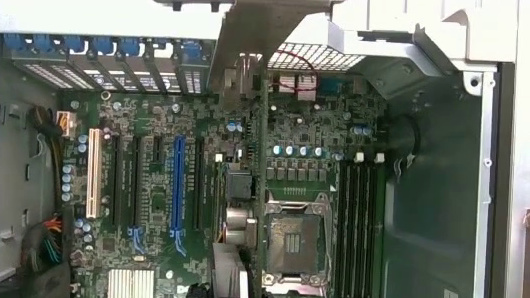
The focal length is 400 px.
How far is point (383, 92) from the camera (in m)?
0.336
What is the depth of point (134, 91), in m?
0.384
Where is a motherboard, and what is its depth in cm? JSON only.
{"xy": [160, 178], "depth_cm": 39.0}
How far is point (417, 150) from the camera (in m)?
0.337
